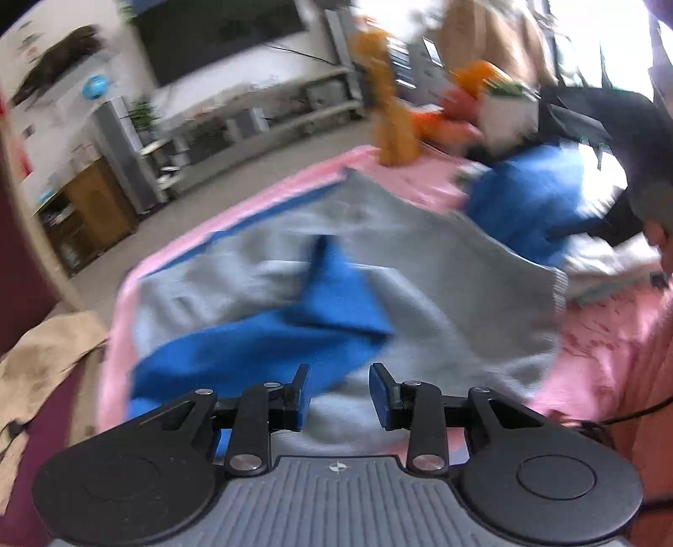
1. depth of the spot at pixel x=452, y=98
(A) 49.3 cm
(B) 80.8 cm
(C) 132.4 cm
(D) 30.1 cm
(A) 49.3 cm
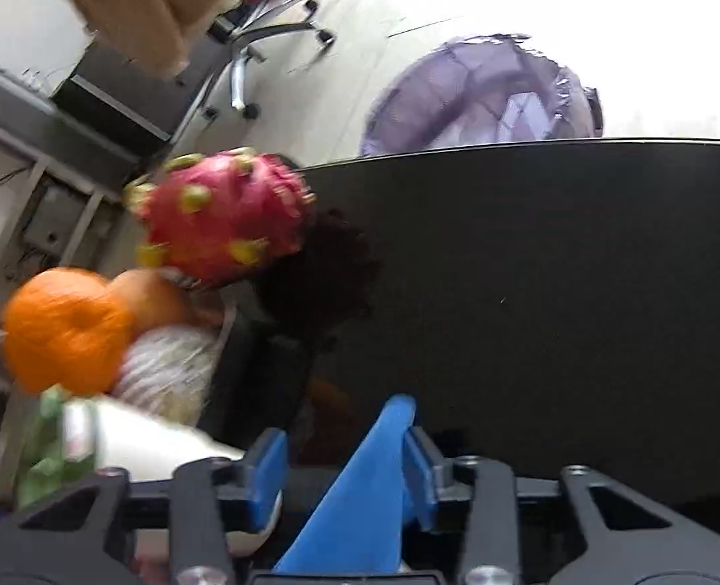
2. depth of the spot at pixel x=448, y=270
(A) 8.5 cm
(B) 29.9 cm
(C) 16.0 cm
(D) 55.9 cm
(B) 29.9 cm
